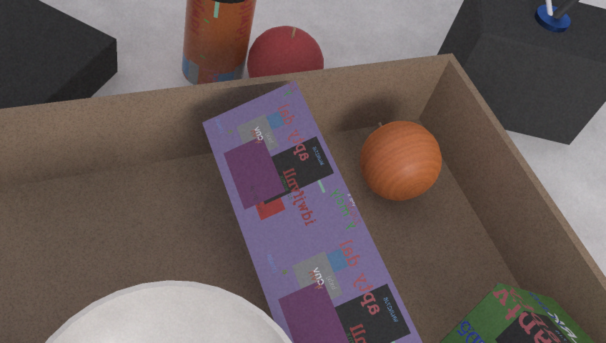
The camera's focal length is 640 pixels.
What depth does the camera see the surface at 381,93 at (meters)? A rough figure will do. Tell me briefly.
I'd say 0.52m.
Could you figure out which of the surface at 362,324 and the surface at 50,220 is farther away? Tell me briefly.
I think the surface at 50,220.
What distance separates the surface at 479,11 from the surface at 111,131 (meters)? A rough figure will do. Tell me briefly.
Just about 0.31m.
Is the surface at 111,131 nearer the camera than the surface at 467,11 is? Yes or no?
yes
